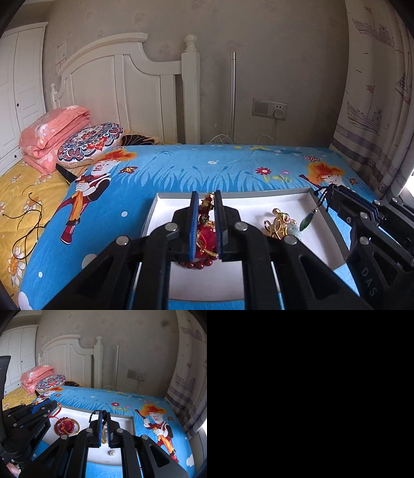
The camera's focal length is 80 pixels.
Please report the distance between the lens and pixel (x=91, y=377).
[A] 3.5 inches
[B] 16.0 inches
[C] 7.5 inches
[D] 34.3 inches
[D]
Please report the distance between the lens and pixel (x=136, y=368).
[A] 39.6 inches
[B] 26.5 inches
[B]
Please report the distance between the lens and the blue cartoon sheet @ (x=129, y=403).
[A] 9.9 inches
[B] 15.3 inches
[B]
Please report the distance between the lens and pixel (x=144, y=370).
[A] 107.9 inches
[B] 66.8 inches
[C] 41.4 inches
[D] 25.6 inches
[D]
